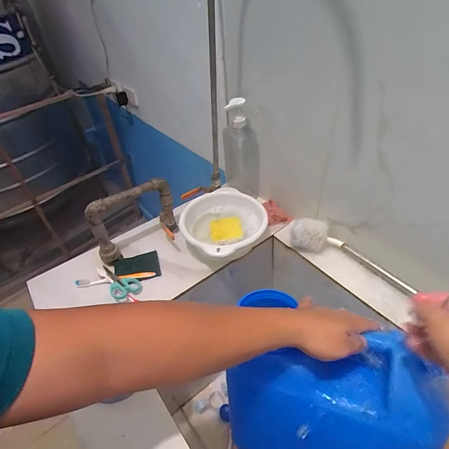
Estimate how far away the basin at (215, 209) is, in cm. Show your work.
Opposite edges: (178, 224), (268, 224)
Actual size ≈ 22.1 cm
Size in the image = 268 − 178 = 90 px
Focal length ≈ 290 px
Depth = focal length × actual size ÷ size in the image = 290 × 22.1 ÷ 90 = 71.2 cm
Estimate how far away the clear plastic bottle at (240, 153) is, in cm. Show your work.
Opposite edges: (237, 97), (244, 193)
Actual size ≈ 25.9 cm
Size in the image = √((244 − 237)² + (193 − 97)²) = 96 px
Depth = focal length × actual size ÷ size in the image = 290 × 25.9 ÷ 96 = 78.2 cm
